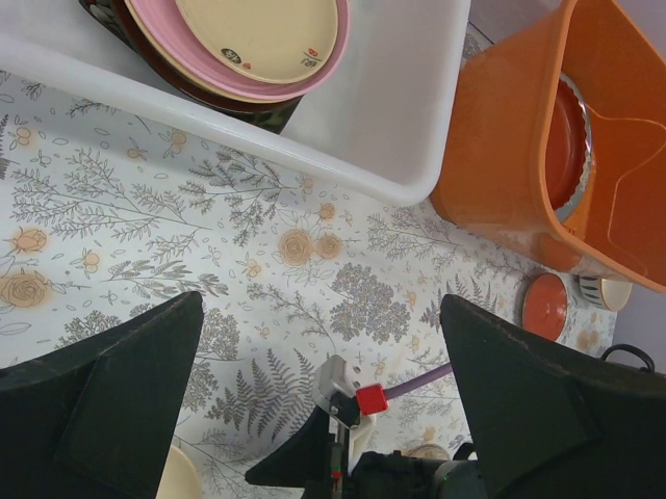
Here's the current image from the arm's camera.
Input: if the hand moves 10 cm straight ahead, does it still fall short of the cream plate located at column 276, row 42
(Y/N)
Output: Y
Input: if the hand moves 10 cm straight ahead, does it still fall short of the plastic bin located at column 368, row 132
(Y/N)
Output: Y
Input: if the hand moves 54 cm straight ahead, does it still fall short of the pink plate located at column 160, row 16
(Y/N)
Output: N
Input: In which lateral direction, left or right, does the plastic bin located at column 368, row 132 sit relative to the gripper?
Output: That's right.
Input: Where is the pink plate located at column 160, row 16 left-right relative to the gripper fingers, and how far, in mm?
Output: 124 mm left, more or less.
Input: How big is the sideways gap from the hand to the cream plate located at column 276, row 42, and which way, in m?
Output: 0.04 m left or so.
